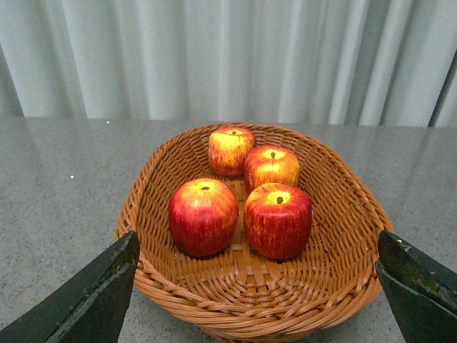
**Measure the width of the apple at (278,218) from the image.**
2.4 inches.

